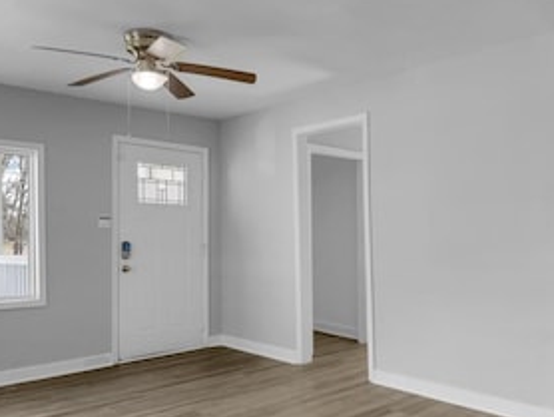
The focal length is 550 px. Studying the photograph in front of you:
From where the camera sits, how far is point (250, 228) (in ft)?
19.0

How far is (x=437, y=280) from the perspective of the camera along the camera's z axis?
403 cm

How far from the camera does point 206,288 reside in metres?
6.13

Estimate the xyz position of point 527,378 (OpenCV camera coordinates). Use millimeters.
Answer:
(1655, 1122, 3469)

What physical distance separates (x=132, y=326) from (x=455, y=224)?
10.9 feet

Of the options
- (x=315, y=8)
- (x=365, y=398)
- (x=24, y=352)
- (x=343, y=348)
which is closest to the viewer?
(x=315, y=8)

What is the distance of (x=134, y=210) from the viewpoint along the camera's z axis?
5.62m

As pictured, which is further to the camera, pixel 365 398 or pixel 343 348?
pixel 343 348

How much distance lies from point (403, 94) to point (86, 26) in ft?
7.61

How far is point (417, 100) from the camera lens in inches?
167

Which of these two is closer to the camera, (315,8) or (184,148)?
(315,8)

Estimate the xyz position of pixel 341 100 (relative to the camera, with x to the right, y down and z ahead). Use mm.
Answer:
(580, -920, 4827)

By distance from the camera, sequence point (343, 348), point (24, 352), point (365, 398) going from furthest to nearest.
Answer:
point (343, 348) > point (24, 352) > point (365, 398)

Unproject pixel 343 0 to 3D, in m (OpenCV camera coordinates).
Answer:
(0.38, -1.15, 3.14)

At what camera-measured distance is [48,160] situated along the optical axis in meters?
5.08

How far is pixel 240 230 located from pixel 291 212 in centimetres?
88

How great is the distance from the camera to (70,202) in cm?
517

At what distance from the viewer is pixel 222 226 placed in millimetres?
6204

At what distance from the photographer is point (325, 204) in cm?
708

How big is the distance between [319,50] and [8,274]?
10.8 ft

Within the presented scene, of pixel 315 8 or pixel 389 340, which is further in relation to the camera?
pixel 389 340

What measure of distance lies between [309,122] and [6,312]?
10.2ft

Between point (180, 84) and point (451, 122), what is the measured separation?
1.95 metres
